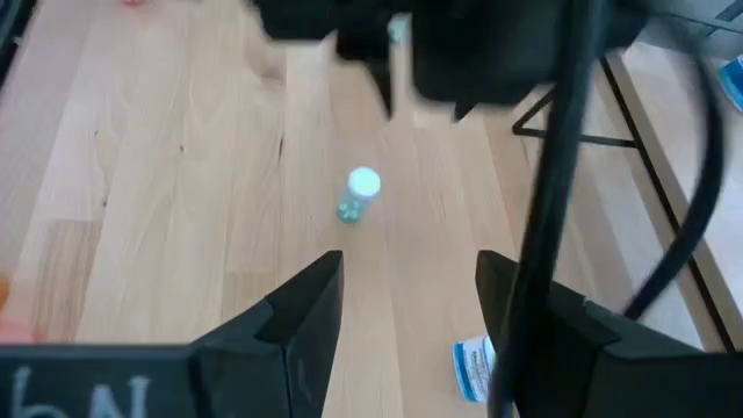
Measure the width of the white cap at (365, 184) from the image. Tell me briefly.
=> The white cap at (365, 184) is approximately 0.026 m in width.
I'd like the distance from the camera to the white cap at (365, 184). Tell me briefly.
=> The depth of the white cap at (365, 184) is 0.302 m.
